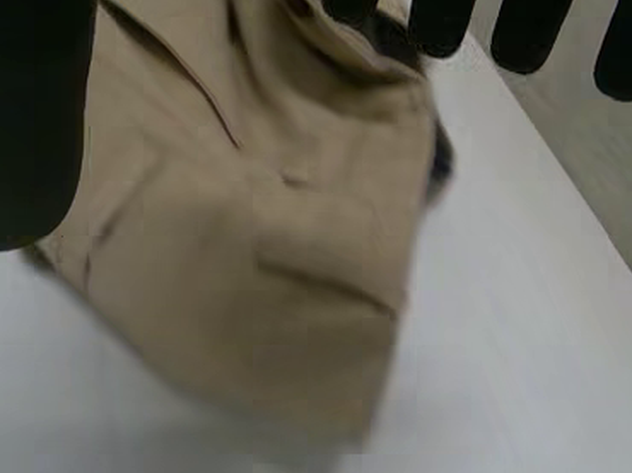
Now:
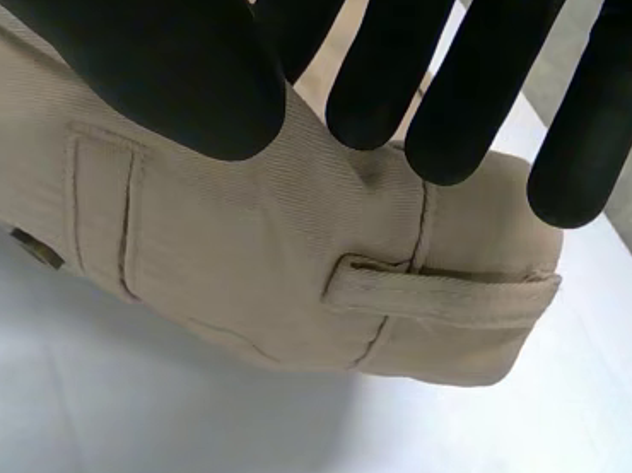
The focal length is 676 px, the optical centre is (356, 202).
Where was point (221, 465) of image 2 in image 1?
out of view
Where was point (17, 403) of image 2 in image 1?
[72, 468]
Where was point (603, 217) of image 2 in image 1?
out of view
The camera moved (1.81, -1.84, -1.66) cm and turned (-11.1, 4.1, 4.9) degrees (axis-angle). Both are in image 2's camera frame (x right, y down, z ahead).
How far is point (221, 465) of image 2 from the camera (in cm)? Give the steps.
In image 1: out of view, so can't triangulate
Depth ≈ 24.0 cm
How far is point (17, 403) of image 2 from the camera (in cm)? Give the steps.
In image 1: (72, 468)
Lens distortion: small
With the camera's turn undone = (72, 468) rotated by (11.1, -4.1, -4.9) degrees = (50, 356)
Parallax in y = 356 − 403 = -47 px
Pixels from centre = 356 − 202 = 154 px
Depth = (focal length × move down − pixels from centre × move ahead) / parallax = (676 × (-1.84) − 154 × (-1.66)) / (-47) = (-1243.84 − (-255.64)) / (-47) = -988.2 / (-47) = 21.0 cm
